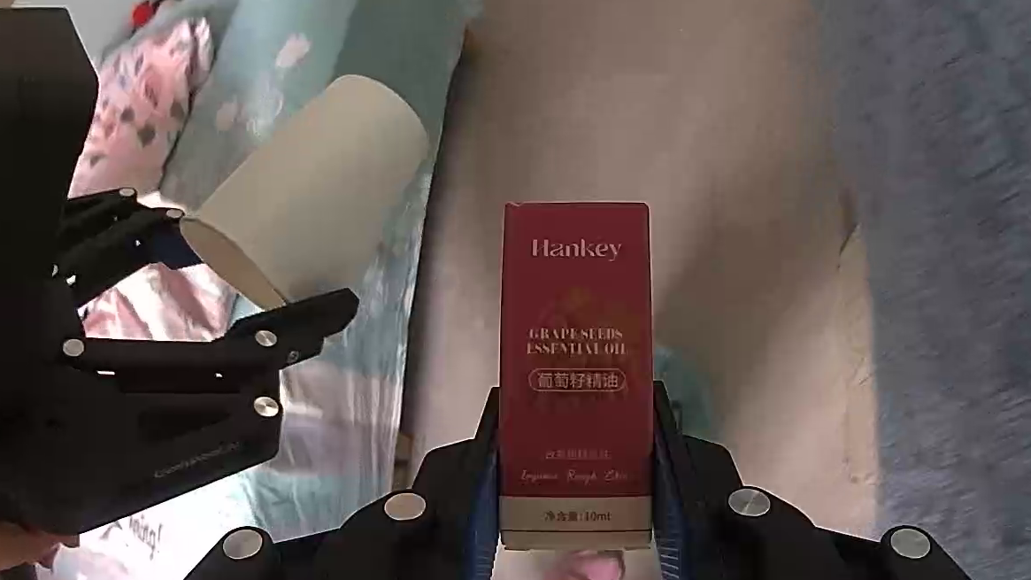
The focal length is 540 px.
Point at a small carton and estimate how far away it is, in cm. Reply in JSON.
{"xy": [576, 281], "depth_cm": 10.1}
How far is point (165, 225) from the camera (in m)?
0.160
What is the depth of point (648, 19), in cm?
110.1
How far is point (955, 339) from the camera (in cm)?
16.1
